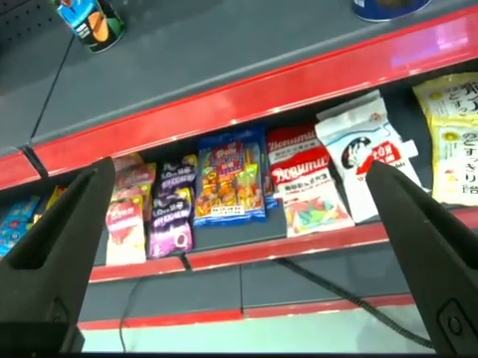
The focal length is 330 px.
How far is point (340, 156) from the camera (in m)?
0.64
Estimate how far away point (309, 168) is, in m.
0.65
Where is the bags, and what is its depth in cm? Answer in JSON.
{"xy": [229, 189], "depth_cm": 72.3}
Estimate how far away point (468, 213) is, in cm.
55.7
